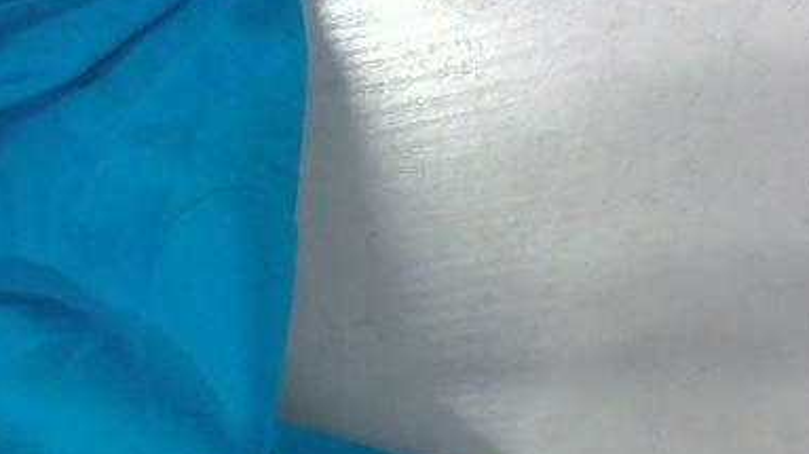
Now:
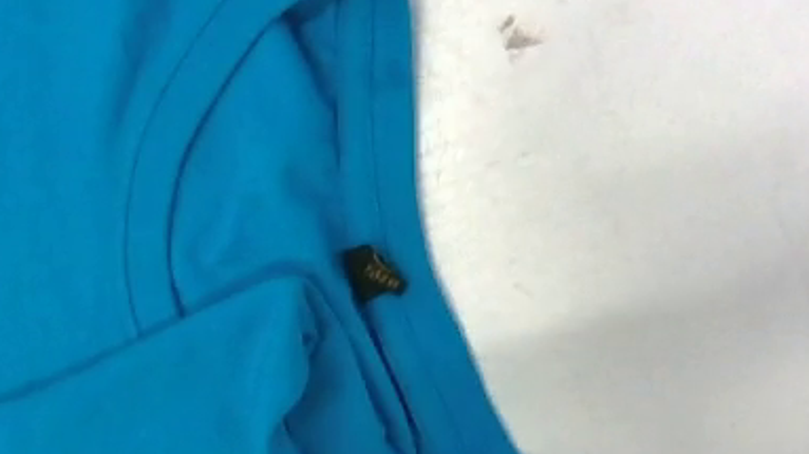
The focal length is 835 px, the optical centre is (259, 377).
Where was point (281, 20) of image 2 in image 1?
out of view
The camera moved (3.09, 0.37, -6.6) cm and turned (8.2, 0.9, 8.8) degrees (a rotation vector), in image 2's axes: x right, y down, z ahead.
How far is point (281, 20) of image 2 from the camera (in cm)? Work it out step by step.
In image 1: out of view, so can't triangulate
Depth ≈ 24.0 cm
